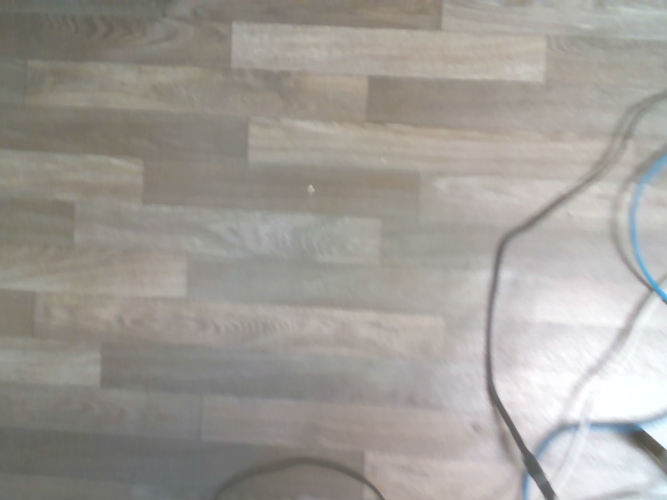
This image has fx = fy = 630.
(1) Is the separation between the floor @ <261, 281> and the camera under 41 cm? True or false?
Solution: False.
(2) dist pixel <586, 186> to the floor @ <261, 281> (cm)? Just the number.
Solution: 47.5
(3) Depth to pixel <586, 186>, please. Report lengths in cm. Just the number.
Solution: 88.6
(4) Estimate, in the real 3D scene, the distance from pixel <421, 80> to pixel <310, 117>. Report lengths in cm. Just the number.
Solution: 16.5
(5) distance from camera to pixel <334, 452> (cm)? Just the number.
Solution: 90.3
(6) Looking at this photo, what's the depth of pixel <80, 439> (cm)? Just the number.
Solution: 91.9
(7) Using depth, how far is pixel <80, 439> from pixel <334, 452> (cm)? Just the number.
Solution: 36.5
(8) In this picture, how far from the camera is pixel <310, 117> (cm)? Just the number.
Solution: 89.8
